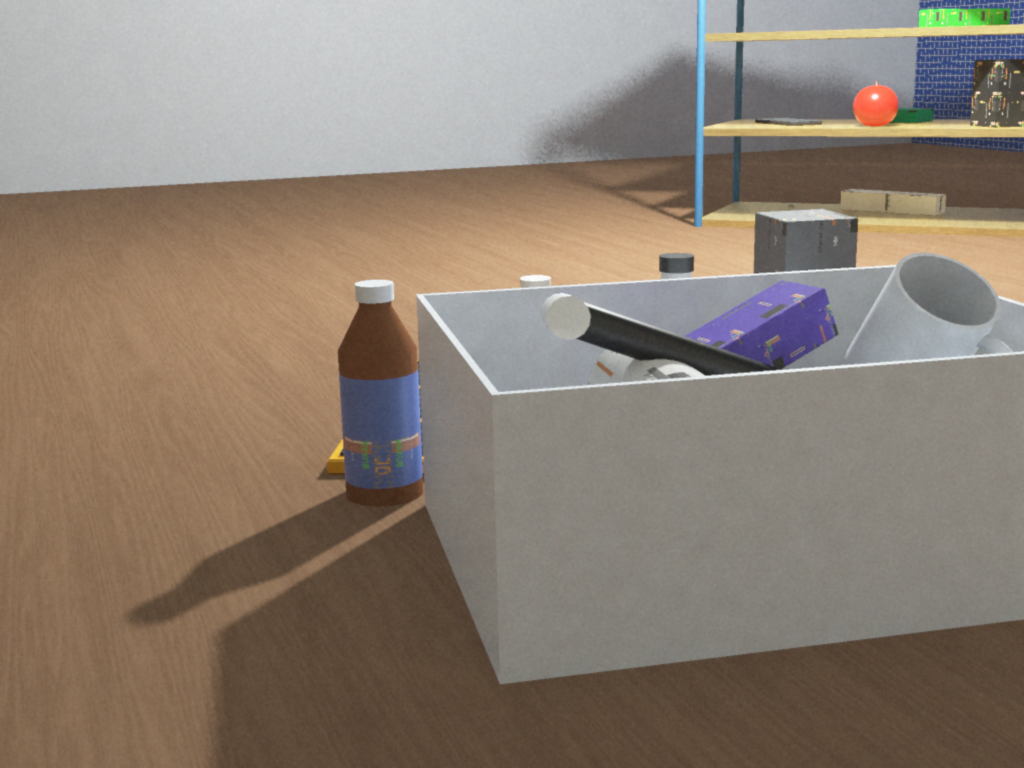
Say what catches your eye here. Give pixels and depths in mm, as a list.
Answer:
- mug (921, 330): 766 mm

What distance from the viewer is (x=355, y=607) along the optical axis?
0.807 metres

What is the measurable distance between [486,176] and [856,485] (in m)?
3.034

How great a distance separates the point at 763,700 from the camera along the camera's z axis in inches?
26.76

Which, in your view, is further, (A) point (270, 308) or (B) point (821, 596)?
(A) point (270, 308)

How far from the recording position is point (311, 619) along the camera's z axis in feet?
2.595

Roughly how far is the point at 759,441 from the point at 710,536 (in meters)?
0.061

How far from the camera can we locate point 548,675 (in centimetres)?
70.9

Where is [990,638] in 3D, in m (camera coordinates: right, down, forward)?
(0.287, 0.152, 0.744)

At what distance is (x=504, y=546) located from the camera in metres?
0.683

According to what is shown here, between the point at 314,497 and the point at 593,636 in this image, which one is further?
the point at 314,497

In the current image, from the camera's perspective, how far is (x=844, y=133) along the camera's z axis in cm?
236.2

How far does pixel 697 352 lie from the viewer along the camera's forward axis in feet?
2.626

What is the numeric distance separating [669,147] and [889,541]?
3.600m

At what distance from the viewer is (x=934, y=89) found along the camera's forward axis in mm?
4413

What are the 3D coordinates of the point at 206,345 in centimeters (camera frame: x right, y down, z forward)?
(-38.4, -4.8, 156.3)

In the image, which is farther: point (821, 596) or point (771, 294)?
point (771, 294)

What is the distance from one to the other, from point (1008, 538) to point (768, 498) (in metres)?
0.161
